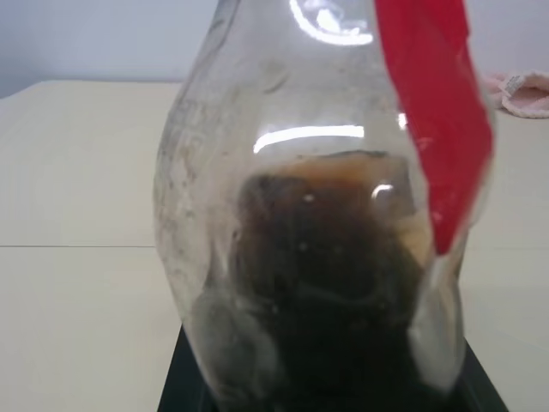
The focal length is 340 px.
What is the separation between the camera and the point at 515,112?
1.396 ft

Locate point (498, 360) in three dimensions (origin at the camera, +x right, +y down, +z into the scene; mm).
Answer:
(94, 65, 141)

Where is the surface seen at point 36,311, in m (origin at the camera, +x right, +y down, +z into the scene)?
(-0.115, 0.050, 0.159)

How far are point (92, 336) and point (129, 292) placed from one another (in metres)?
0.03

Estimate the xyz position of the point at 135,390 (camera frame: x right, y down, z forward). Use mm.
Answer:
(-55, 71, 128)

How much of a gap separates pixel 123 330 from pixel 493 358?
6.39 inches

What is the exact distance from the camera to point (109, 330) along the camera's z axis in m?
0.15

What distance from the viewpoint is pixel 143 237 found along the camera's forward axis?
0.21m

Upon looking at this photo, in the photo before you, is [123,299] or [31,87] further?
[31,87]

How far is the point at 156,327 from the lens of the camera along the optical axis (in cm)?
15.2

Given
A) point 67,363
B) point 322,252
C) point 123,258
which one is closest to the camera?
point 322,252

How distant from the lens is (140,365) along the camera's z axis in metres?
0.14

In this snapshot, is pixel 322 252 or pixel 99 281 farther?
pixel 99 281

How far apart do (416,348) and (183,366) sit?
47 millimetres

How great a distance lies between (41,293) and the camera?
0.17 metres

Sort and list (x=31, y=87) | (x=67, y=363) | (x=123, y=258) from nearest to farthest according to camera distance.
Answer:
1. (x=67, y=363)
2. (x=123, y=258)
3. (x=31, y=87)

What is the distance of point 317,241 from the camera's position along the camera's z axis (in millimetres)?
118

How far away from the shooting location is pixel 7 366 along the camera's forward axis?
0.14 m

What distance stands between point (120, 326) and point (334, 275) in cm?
11.3

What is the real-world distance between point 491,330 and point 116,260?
0.639ft

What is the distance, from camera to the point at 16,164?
0.953 feet

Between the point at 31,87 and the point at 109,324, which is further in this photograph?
the point at 31,87

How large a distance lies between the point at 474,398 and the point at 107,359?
135 millimetres
